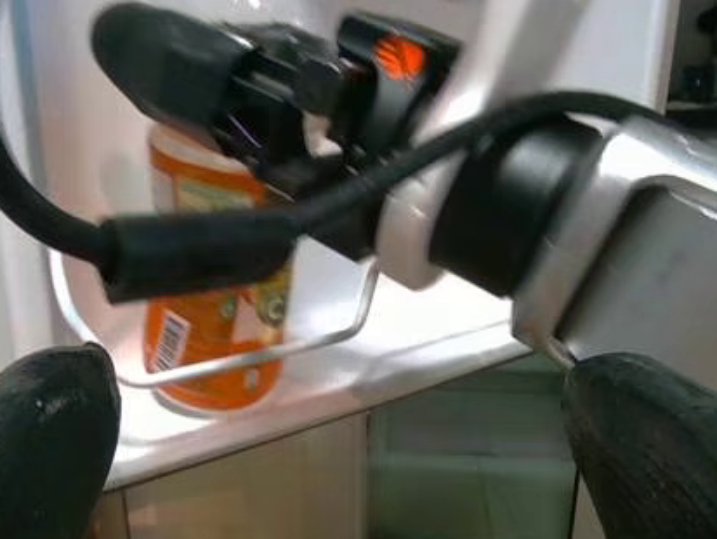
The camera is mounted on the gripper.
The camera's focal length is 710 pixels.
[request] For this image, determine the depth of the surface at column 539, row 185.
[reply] 15.0 centimetres.
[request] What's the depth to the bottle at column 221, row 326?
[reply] 23.4 centimetres.
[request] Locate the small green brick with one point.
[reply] Not in frame.
